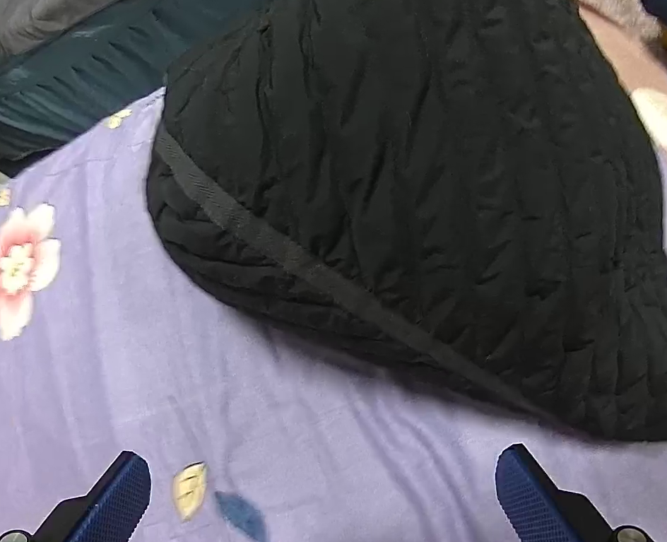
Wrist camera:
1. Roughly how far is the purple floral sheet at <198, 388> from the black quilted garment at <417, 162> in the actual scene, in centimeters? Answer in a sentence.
Going straight from the purple floral sheet at <198, 388> to the black quilted garment at <417, 162> covers 25.3 centimeters.
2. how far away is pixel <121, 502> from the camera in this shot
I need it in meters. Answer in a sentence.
Pixel <121, 502> sits 0.084 meters from the camera.
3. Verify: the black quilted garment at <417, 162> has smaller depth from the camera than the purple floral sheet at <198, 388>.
yep
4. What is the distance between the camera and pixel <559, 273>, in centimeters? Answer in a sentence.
The range from the camera to pixel <559, 273> is 19.4 centimeters.
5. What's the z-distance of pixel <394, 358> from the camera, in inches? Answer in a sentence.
Relative to the camera, pixel <394, 358> sits at a depth of 9.6 inches.
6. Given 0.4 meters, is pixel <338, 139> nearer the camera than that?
yep
